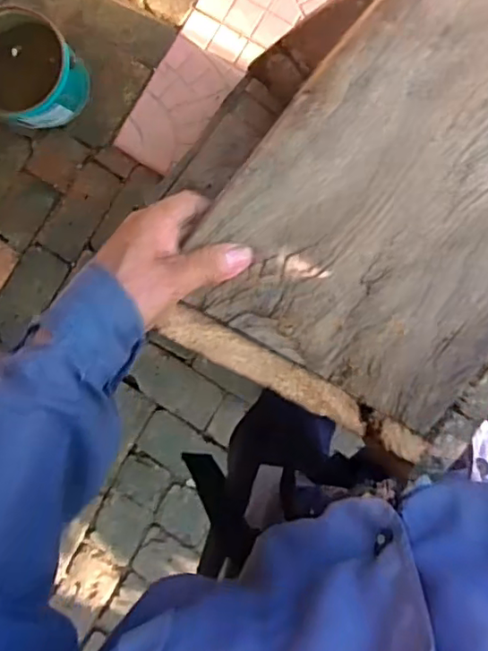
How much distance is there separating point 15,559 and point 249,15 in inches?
52.77

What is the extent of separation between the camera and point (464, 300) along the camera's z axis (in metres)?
0.458

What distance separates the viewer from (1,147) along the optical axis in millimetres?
1380

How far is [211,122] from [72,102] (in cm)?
35.4

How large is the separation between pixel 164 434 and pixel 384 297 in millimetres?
1096

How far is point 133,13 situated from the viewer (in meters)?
1.306

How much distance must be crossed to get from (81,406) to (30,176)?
1.180 metres

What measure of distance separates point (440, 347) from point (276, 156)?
205 millimetres

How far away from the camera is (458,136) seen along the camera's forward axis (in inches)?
16.25

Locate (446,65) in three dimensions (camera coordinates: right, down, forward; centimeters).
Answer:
(15.4, -19.7, 39.4)

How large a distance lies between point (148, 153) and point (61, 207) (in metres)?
0.257

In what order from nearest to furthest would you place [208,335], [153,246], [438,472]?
[153,246]
[208,335]
[438,472]

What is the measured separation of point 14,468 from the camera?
0.341 m

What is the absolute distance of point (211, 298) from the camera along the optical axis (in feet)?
1.368

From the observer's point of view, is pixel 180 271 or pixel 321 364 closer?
pixel 180 271

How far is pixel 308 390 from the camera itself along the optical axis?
0.448 metres

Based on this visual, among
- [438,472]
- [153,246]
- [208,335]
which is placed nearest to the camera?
[153,246]

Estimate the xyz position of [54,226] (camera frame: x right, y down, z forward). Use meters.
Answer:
(-0.480, -0.259, 1.384)

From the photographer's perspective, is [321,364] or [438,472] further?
[438,472]

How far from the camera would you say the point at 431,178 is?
419 millimetres

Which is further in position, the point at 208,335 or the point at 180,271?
the point at 208,335

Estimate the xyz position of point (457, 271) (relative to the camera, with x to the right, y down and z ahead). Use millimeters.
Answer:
(169, -47, 449)

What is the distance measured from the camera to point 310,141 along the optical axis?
0.394 meters
